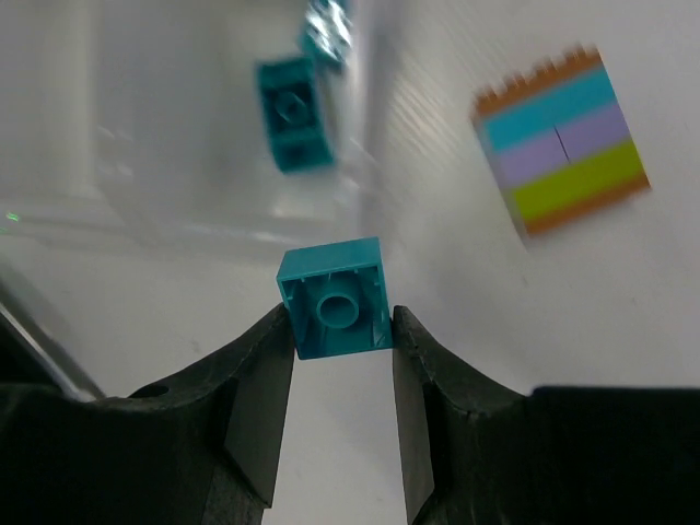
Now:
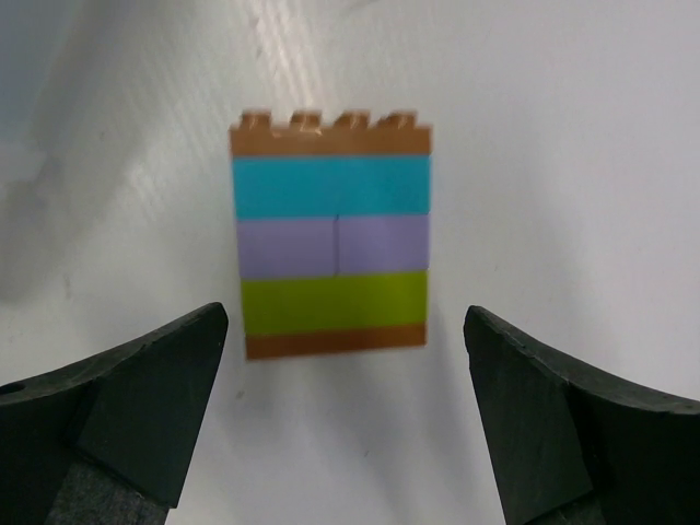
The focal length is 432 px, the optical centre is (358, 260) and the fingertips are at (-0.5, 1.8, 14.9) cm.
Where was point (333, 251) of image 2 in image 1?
[561, 148]
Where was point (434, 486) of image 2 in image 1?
out of view
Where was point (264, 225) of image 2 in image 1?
[513, 150]
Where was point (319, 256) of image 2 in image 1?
[554, 154]
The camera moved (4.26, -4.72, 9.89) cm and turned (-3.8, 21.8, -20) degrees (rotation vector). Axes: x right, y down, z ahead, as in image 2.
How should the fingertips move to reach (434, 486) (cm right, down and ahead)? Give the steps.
Match in image 1: out of view, so can't triangulate
Depth ≈ 20.0 cm
Right of the camera ≈ 3.6 cm
Down from the camera ≈ 10.6 cm
From the fingertips = (right, down, depth) - fingertips = (3.6, 10.6, 20.0) - (-0.5, 1.8, 14.9) = (4.1, 8.8, 5.1) cm
Between the fingers? no
